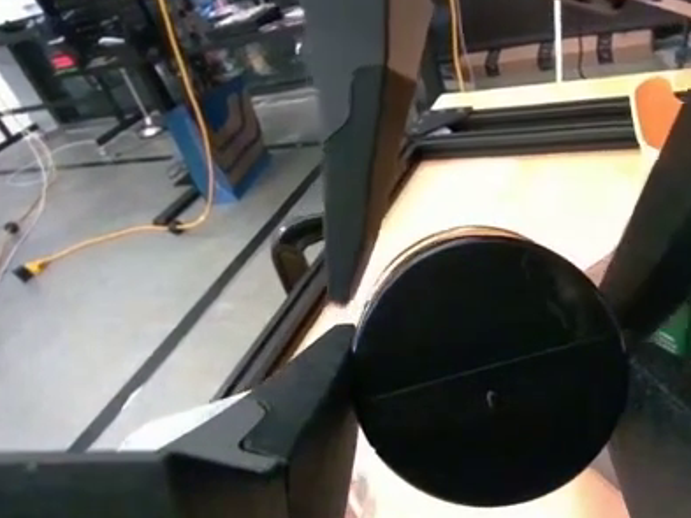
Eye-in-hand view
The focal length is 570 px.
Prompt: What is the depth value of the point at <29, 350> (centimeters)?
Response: 227.6cm

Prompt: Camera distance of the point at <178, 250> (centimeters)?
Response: 258.8cm

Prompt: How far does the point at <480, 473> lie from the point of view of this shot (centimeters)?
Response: 9.3cm

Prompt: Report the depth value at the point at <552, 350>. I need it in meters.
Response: 0.089m

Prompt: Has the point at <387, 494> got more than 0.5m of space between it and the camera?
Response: No

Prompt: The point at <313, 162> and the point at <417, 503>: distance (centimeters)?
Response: 274.0cm

